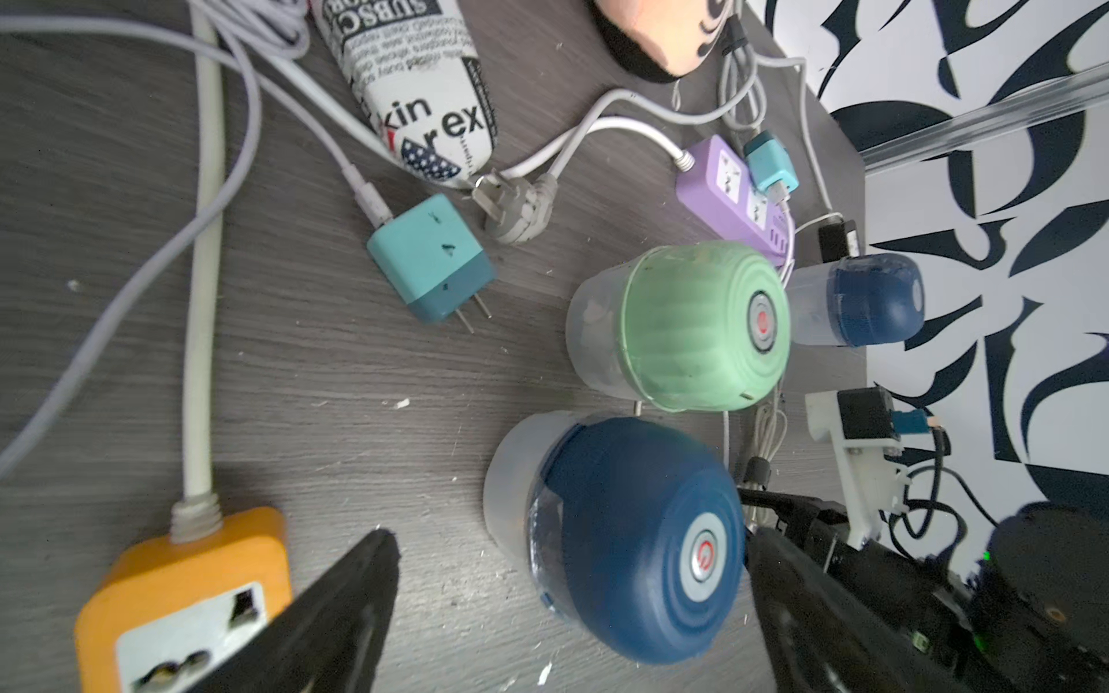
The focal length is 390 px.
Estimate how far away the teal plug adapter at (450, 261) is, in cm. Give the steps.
True size ≈ 4.3 cm
Opposite edges: (401, 297), (477, 242)
Apparent size = √((477 − 401)² + (297 − 242)²) = 94 px
Depth = focal length × true size / apparent size = 390 × 4.3 / 94 = 17.8 cm
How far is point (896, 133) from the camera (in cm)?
66.0
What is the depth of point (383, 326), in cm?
18.7
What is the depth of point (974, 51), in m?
0.518
